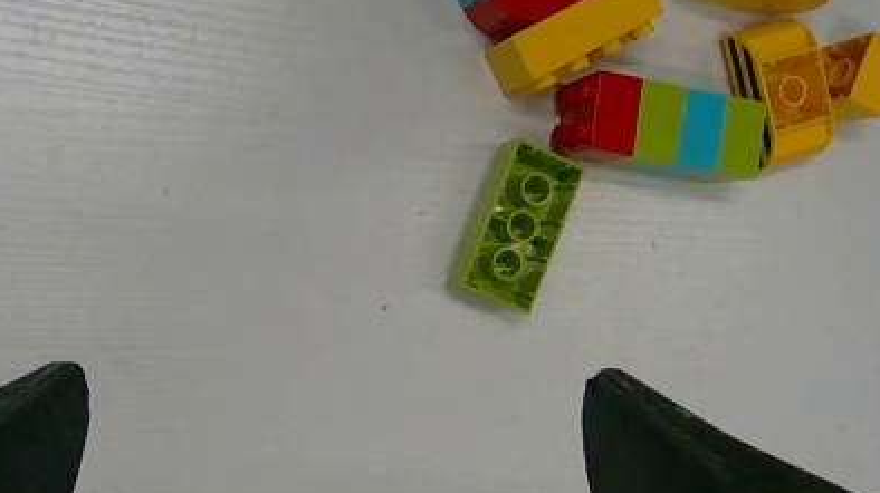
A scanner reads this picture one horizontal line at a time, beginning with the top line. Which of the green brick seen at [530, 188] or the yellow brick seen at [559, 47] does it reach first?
The yellow brick
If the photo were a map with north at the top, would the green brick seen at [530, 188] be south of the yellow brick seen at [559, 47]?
Yes
